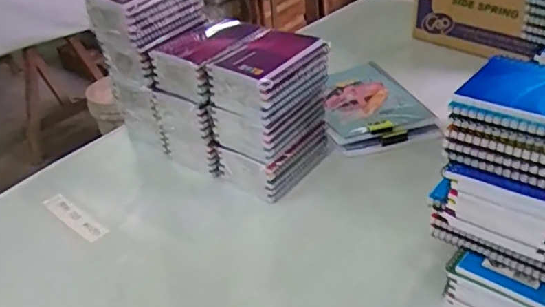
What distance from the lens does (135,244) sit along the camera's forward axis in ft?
2.15

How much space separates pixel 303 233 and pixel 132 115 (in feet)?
1.16

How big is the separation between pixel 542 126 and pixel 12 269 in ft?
2.02

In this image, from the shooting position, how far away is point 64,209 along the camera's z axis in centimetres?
70.2

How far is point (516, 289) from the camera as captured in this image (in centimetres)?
46.6

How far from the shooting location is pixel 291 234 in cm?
59.8

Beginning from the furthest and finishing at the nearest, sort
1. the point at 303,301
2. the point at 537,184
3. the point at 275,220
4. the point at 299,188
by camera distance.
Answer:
the point at 299,188 > the point at 275,220 > the point at 303,301 > the point at 537,184

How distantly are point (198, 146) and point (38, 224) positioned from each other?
0.769 ft

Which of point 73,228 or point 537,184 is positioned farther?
point 73,228

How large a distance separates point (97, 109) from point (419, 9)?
167.8 cm

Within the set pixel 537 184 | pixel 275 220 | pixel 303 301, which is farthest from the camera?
pixel 275 220

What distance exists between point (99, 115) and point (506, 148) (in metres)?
2.19

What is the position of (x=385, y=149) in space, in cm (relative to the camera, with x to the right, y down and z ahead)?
(16.2, -0.5, 74.3)

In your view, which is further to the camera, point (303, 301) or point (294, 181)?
point (294, 181)

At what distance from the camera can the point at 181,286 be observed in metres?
0.58

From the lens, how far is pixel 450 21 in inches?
39.60

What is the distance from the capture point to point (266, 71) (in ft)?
1.97

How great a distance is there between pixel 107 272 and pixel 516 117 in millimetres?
487

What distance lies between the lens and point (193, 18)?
769 mm

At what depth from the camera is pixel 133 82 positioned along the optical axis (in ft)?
2.42

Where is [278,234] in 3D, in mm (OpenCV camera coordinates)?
(7, 94, 607)

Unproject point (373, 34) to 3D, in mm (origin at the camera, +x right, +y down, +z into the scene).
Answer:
(237, -280, 1222)

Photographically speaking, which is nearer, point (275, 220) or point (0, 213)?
point (275, 220)
